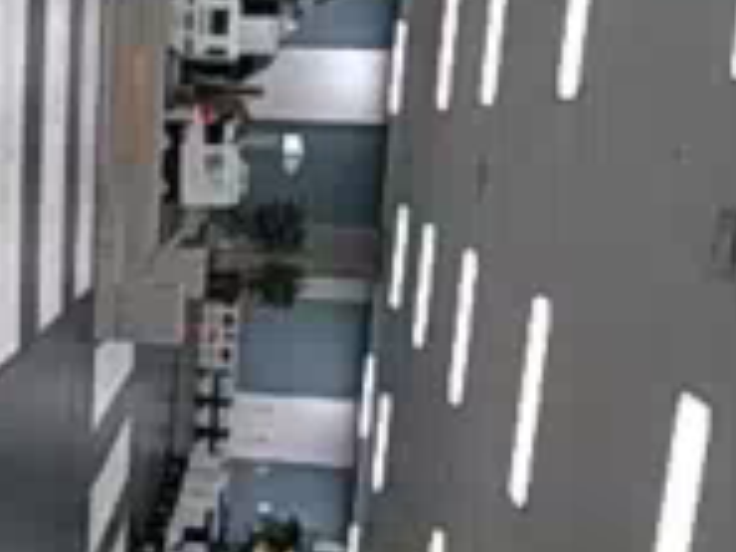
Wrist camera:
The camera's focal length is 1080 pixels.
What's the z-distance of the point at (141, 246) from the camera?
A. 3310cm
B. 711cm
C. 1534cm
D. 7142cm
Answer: B.
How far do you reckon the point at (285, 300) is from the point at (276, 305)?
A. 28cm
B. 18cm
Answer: B.
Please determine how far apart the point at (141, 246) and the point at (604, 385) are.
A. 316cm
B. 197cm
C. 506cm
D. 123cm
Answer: A.
